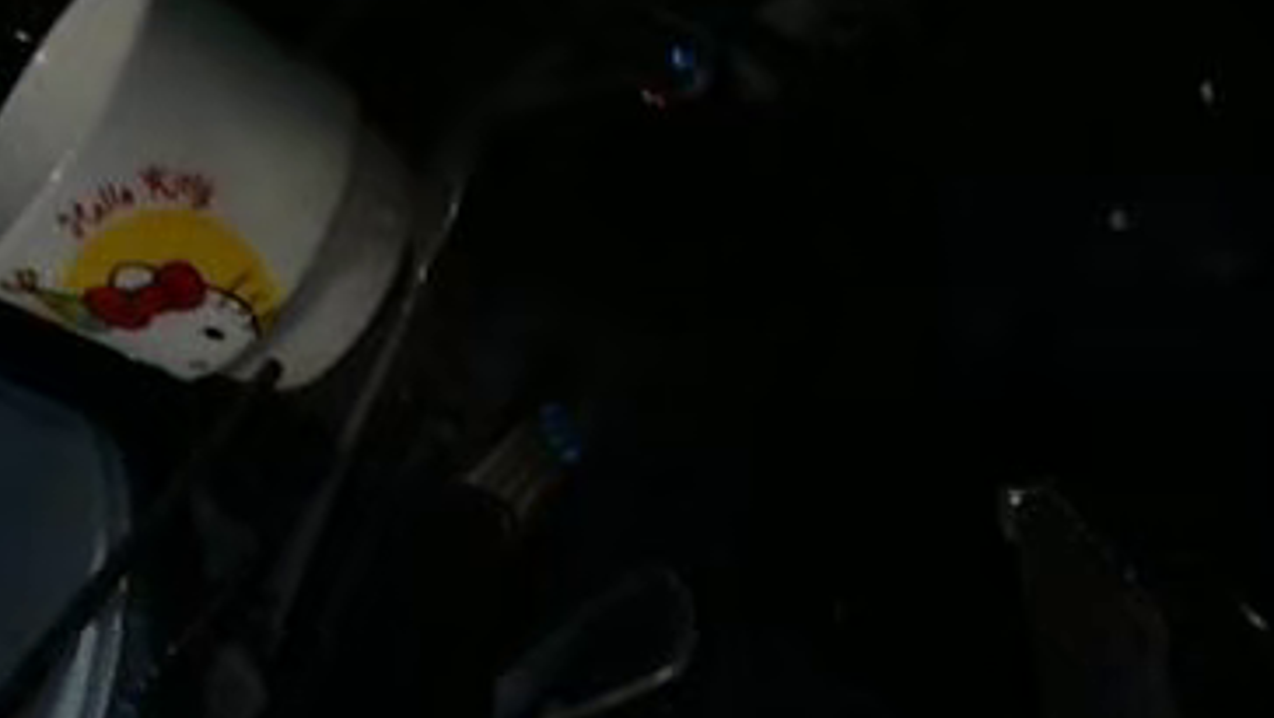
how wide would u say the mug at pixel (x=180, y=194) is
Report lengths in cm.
10.5 cm
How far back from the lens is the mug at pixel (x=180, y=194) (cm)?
30.9 cm
